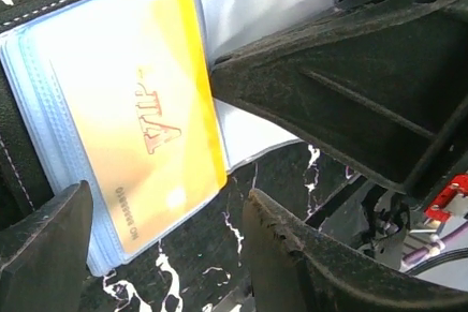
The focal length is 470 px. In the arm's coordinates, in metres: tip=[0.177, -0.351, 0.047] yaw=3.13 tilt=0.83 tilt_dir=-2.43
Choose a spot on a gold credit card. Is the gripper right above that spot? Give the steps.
Gold credit card: pixel (154, 117)
Where the gripper would land: (128, 177)
Offset right in the image ≈ 0.011 m
Offset up in the image ≈ 0.020 m
Image right, in the arm's axes = (cos(yaw), sin(yaw)) = (cos(3.13), sin(3.13)) = (-1.000, 0.012)
Image up, in the arm's axes = (-sin(yaw), cos(yaw)) = (-0.012, -1.000)
Move = offset right × image right + offset up × image up = 0.011 × (-1.000, 0.012) + 0.020 × (-0.012, -1.000) = (-0.011, -0.020) m
Goal = tip + move = (0.177, -0.351) + (-0.011, -0.020) = (0.166, -0.371) m
Length of the move = √((-0.011)² + (-0.020)²) = 0.023 m
Lined up (within 0.02 m)? 0.023 ≥ 0.02, so no
